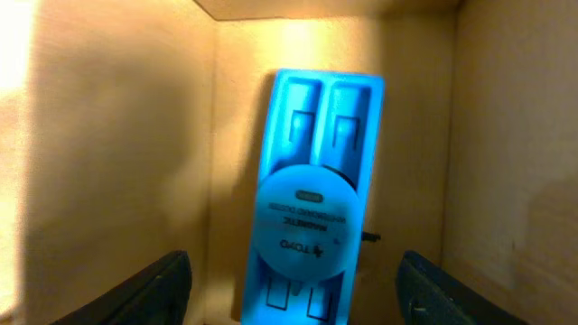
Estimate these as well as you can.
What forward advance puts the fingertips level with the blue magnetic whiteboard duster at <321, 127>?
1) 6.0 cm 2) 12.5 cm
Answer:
1) 6.0 cm
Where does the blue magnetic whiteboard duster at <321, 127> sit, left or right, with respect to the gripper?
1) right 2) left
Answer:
1) right
